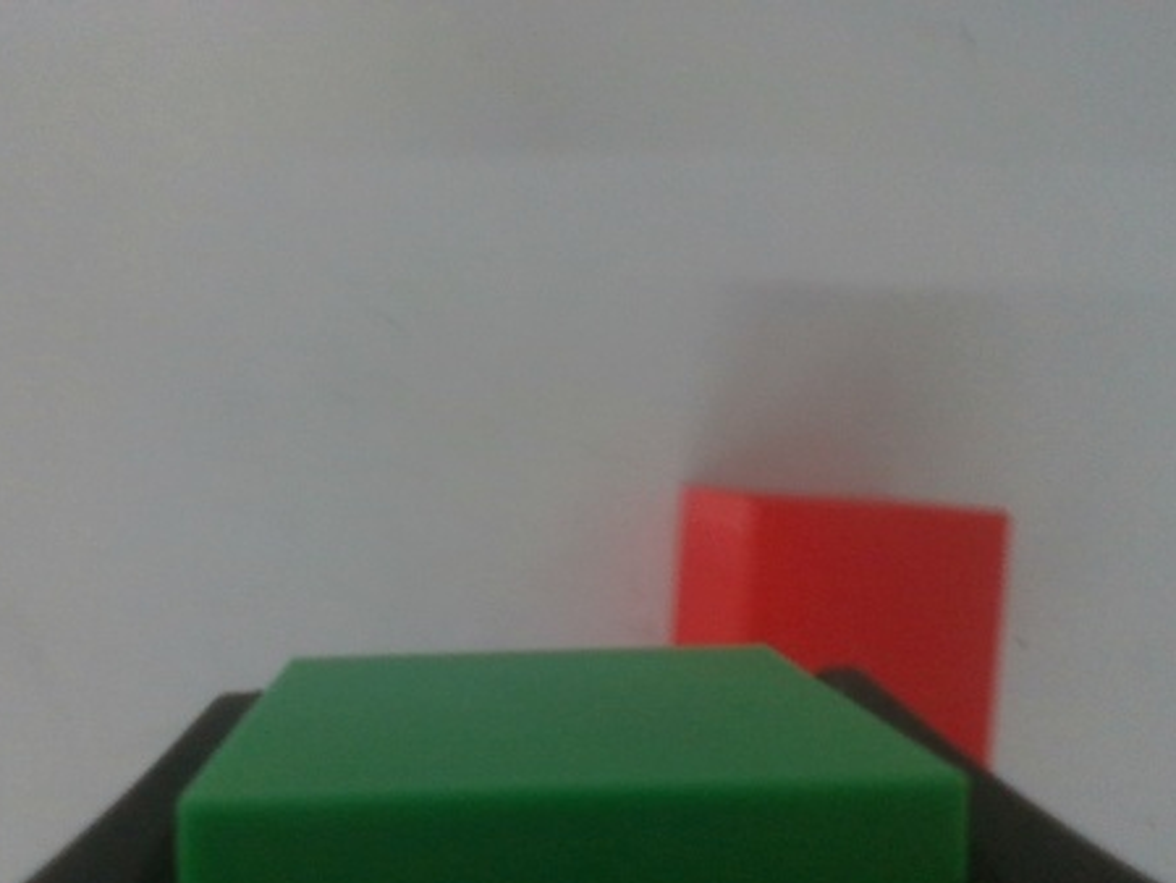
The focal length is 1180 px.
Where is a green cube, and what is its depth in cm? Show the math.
Pixel: (640, 795)
Edge pixels: (184, 795), (962, 795)
Size in pixels = 962 − 184 = 778 px
True size ≈ 5.7 cm
Depth = focal length × true size / size in pixels = 1180 × 5.7 / 778 = 8.6 cm
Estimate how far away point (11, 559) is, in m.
0.243
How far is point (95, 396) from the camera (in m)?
0.245
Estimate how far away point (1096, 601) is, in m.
0.276
